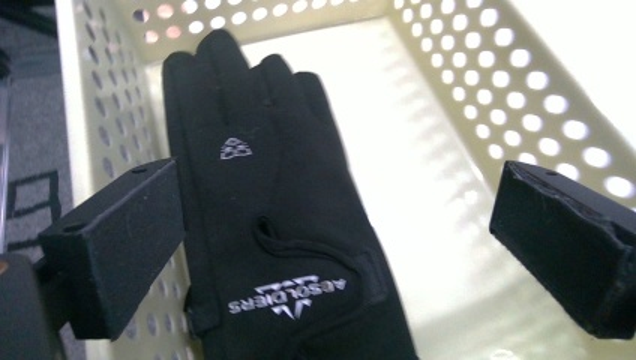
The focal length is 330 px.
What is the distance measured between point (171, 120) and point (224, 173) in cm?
4.7

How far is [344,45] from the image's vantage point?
0.799 ft

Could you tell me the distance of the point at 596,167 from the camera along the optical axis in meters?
0.148

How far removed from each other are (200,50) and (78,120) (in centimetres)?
11.6

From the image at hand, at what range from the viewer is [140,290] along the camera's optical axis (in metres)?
0.069

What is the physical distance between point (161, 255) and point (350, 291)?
3.63 inches

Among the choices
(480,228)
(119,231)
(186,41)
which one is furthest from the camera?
(186,41)

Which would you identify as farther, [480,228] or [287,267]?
[480,228]

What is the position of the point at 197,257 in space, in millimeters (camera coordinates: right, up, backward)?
(-56, -36, -151)

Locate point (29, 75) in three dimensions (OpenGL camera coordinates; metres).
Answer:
(-0.867, 0.314, -0.970)

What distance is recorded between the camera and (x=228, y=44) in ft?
0.711

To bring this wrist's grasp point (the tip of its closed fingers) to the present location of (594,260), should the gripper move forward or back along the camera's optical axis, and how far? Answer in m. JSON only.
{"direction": "back", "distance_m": 0.052}

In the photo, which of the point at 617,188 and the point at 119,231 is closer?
the point at 119,231

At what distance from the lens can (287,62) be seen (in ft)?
0.695

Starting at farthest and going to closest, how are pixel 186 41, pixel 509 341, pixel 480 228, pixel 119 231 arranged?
pixel 186 41 → pixel 480 228 → pixel 509 341 → pixel 119 231

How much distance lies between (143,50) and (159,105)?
4.3 cm

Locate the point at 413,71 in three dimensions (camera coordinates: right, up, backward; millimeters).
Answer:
(70, 81, -240)

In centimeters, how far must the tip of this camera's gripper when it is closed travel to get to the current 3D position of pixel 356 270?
5.6

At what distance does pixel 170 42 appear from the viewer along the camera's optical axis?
0.729 ft

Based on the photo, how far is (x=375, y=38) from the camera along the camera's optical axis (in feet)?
0.819

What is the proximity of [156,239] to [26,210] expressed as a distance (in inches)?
40.05

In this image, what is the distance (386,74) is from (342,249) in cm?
14.3

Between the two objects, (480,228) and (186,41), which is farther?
(186,41)

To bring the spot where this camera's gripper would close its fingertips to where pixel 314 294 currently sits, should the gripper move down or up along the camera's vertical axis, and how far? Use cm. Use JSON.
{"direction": "down", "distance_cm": 4.8}

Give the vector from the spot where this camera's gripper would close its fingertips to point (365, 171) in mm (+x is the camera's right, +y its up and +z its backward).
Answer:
(19, 7, -91)

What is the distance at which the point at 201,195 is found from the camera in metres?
0.158

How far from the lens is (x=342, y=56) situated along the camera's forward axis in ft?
0.784
